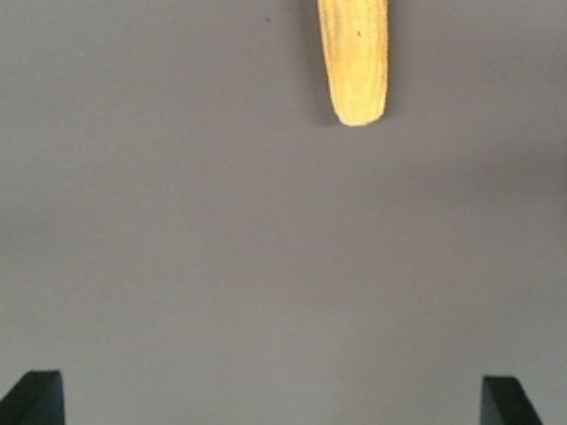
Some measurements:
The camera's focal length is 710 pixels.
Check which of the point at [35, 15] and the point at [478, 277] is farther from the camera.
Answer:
The point at [478, 277].
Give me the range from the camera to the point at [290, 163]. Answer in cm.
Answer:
57.0 centimetres.
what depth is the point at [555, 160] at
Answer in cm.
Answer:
56.8 centimetres.
